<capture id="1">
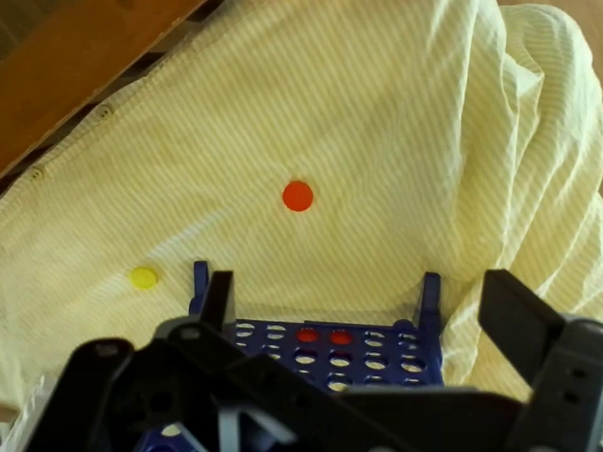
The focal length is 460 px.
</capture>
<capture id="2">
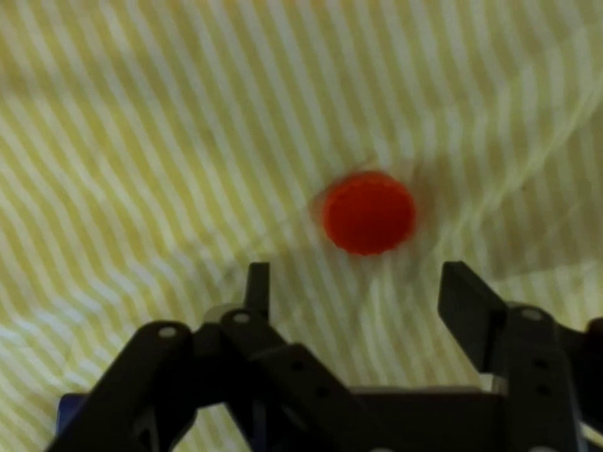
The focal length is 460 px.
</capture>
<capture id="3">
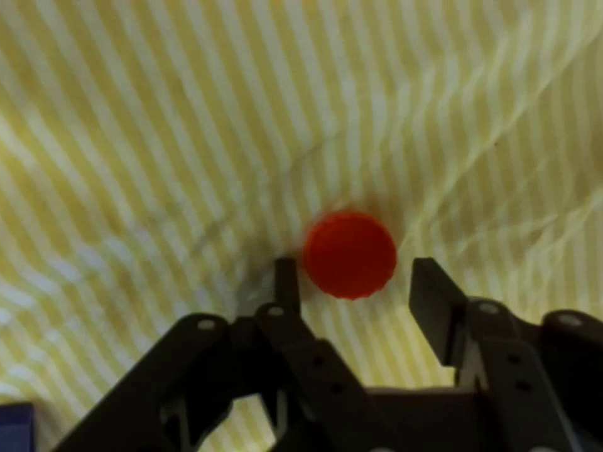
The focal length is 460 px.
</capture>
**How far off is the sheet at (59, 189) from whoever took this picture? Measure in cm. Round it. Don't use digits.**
Twelve centimetres.

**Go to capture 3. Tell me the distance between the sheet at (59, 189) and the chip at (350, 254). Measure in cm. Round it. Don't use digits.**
Nine centimetres.

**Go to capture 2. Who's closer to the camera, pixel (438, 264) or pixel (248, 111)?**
Pixel (248, 111).

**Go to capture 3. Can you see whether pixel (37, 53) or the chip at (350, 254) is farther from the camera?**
The chip at (350, 254).

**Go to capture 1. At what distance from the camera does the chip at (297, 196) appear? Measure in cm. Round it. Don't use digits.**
Forty-nine centimetres.

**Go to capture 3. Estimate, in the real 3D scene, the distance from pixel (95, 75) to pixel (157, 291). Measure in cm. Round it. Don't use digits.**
Seven centimetres.

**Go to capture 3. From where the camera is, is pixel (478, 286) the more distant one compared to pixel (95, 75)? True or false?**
True.

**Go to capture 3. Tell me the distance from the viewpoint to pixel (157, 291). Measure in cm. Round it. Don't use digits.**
Fifteen centimetres.

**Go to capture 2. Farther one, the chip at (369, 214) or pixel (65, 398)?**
Pixel (65, 398).

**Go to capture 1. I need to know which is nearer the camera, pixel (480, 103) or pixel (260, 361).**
Pixel (260, 361).

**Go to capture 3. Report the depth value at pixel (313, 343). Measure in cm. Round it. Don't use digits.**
Ten centimetres.

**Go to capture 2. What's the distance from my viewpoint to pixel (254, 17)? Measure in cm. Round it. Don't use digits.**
Fourteen centimetres.

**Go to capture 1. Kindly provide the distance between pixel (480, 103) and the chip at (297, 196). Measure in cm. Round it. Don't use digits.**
Nineteen centimetres.

